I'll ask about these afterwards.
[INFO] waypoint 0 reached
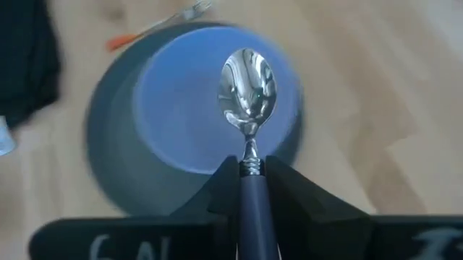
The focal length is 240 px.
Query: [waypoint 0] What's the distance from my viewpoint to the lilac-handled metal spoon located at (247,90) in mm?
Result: 140mm
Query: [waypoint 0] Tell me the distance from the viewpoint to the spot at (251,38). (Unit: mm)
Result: 241mm
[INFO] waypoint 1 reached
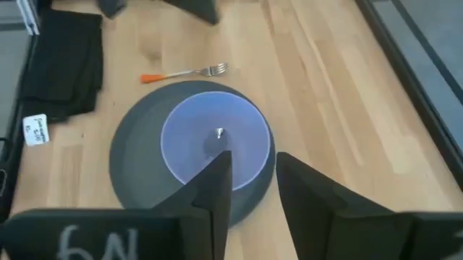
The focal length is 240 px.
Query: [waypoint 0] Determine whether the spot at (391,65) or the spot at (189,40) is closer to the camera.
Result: The spot at (189,40)
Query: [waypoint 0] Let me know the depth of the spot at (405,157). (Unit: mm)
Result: 262mm
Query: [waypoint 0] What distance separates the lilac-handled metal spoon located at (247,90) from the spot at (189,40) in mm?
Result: 142mm
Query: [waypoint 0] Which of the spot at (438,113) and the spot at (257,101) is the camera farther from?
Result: The spot at (438,113)
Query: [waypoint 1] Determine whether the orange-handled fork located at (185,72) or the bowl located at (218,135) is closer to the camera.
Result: The bowl
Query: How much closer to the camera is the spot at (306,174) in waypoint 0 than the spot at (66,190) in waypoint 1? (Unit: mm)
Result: 96mm
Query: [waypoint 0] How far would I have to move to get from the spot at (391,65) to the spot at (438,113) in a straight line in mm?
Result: 78mm
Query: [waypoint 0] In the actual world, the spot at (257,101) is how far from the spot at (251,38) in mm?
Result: 132mm
